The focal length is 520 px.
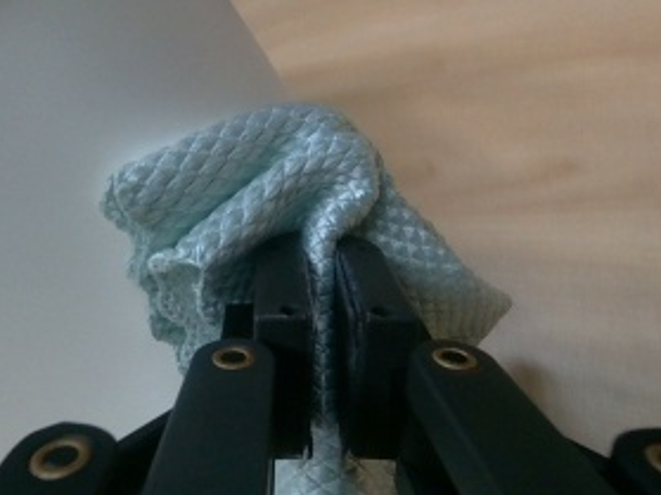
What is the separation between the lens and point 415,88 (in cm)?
24.2

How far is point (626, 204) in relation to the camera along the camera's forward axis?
0.538ft

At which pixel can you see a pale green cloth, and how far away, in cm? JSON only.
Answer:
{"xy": [271, 195], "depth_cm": 9.4}

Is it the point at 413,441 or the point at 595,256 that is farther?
the point at 595,256

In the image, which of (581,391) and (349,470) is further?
(581,391)

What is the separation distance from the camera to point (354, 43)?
29.0 cm

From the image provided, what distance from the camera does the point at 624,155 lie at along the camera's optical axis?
174 millimetres

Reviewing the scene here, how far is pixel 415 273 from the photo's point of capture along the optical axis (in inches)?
4.22

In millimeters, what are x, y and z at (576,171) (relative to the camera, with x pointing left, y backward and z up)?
(-79, -178, 24)

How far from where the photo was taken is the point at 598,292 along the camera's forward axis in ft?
0.501

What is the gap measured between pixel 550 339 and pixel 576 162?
6.4cm

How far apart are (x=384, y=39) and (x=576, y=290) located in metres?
0.178

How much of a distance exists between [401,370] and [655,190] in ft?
0.407

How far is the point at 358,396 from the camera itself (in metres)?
0.078

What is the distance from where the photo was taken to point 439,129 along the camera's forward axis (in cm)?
22.0

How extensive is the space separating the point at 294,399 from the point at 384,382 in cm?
1.4

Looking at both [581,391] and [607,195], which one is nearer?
[581,391]

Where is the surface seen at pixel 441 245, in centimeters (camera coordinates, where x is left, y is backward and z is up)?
(-2.2, -11.0, 0.0)
